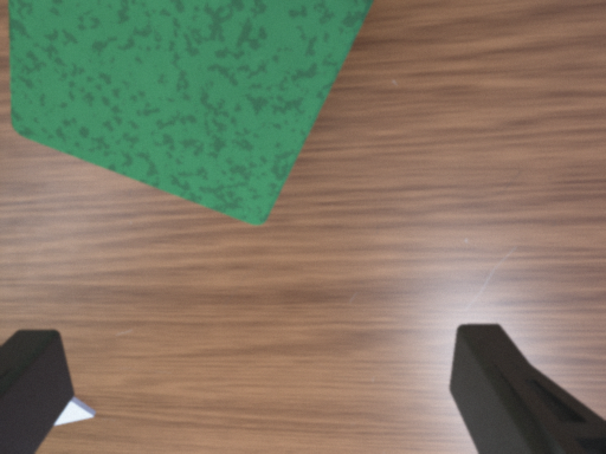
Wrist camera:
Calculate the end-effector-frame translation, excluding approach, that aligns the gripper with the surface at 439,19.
4.6 cm right, then 7.4 cm up

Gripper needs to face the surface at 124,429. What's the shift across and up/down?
10.8 cm left, then 16.4 cm down

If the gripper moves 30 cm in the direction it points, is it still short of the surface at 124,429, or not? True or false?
False

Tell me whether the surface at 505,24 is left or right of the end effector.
Right

